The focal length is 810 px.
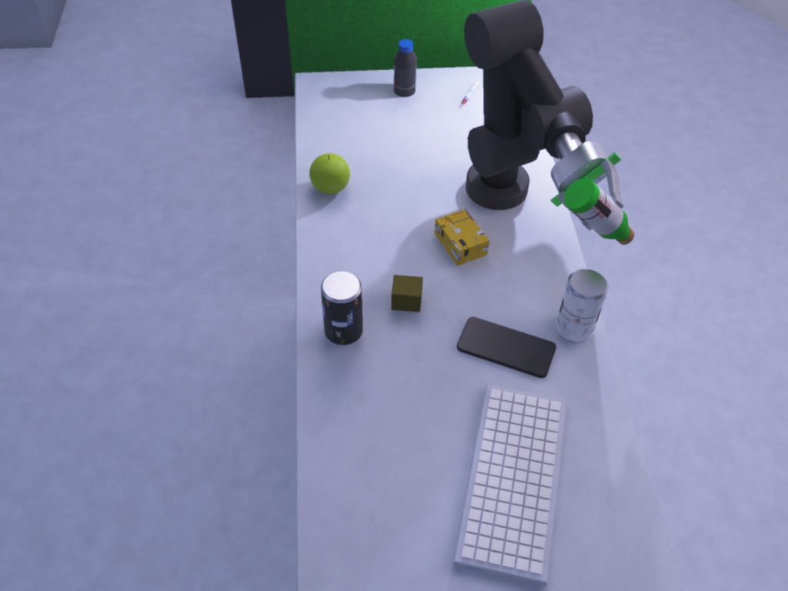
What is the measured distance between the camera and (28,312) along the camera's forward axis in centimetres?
257.1

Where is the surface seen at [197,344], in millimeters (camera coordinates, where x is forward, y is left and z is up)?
(2501, 607, -151)

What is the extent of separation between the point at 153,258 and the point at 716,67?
2456 mm

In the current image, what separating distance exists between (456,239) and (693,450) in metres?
1.23

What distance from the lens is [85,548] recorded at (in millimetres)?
2088

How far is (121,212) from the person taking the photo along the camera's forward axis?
2.86 metres

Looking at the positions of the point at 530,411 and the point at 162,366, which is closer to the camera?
the point at 530,411

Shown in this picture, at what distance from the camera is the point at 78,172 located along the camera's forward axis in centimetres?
298.3

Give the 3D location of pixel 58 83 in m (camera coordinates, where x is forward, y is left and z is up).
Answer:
(3.319, 1.376, 0.869)

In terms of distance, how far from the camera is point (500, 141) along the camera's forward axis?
1476mm

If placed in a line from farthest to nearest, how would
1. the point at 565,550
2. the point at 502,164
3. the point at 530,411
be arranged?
1. the point at 502,164
2. the point at 530,411
3. the point at 565,550

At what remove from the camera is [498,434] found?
1246 millimetres

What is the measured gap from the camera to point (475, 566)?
1.12m

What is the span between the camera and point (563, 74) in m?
3.41

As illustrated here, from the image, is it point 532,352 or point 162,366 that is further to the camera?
point 162,366

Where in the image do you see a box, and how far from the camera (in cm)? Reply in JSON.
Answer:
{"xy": [461, 237], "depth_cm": 147.6}

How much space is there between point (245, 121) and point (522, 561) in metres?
2.44

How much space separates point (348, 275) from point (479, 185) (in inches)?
15.75
